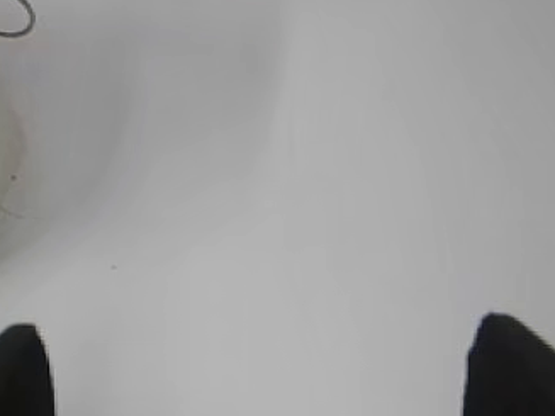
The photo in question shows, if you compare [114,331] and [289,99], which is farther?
[289,99]

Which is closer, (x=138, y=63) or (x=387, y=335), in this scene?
(x=387, y=335)

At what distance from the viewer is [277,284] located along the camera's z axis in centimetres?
37.5

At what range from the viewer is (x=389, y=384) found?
0.345 meters

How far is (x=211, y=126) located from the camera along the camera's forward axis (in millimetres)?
431

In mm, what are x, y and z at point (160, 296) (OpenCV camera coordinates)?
(-53, 40, 373)

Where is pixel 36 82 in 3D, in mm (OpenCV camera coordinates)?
(-131, -68, 452)

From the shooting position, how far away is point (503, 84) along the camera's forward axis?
17.46 inches

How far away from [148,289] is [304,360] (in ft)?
0.257

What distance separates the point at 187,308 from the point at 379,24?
0.675 feet

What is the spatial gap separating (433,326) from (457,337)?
11 millimetres

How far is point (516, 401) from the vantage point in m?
0.100

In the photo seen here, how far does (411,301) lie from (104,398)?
5.44 inches

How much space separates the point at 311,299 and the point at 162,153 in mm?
113

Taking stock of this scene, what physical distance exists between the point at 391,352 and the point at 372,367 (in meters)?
0.011

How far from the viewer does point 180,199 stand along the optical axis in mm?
404

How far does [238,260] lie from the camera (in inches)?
15.05

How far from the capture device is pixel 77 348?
35.8cm

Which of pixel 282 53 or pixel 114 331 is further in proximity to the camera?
pixel 282 53

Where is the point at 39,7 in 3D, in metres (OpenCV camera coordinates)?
(-0.138, -0.117, 0.486)

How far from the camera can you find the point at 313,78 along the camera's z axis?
44.9 cm
